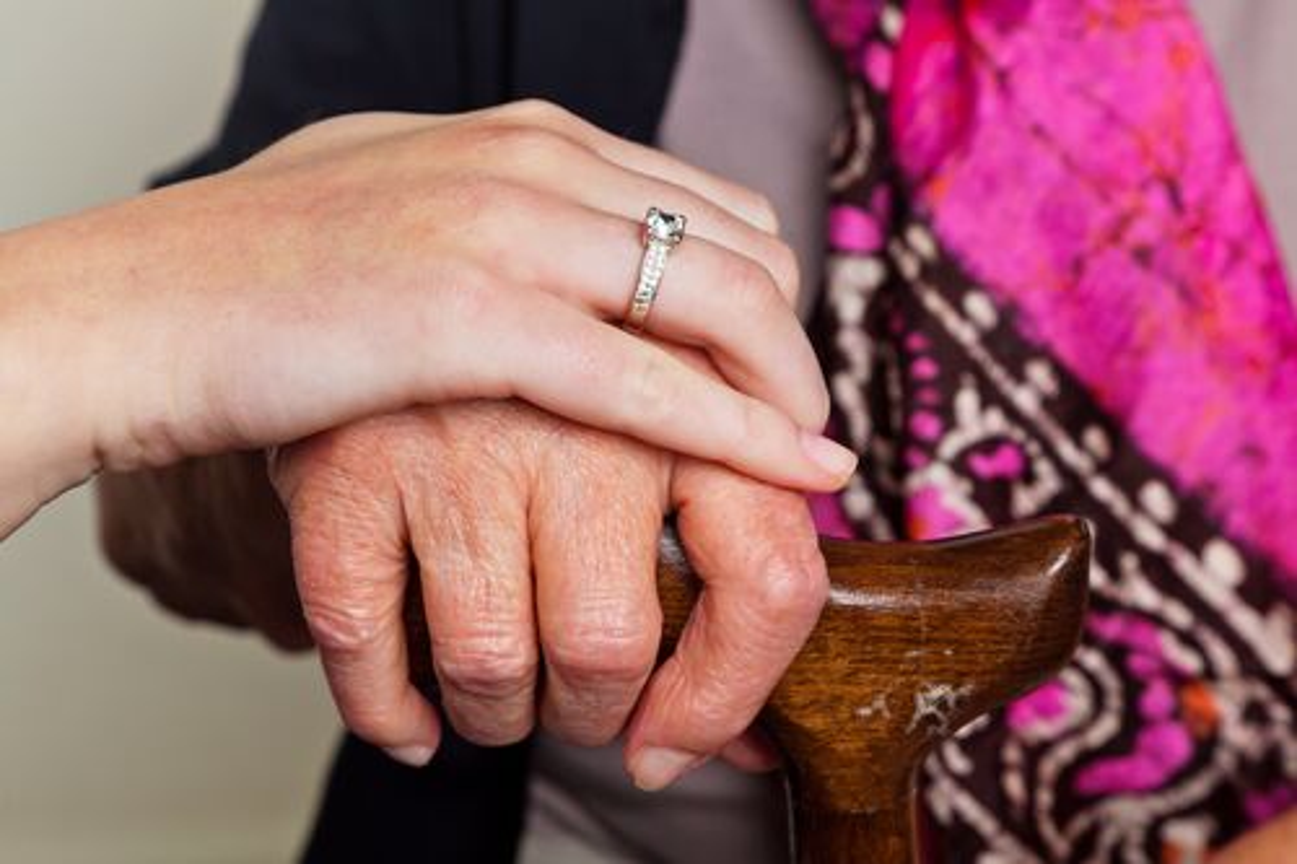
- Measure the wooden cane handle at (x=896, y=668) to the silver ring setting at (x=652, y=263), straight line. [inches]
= 3
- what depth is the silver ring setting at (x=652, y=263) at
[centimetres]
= 48
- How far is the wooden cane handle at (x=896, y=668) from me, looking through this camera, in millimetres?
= 486
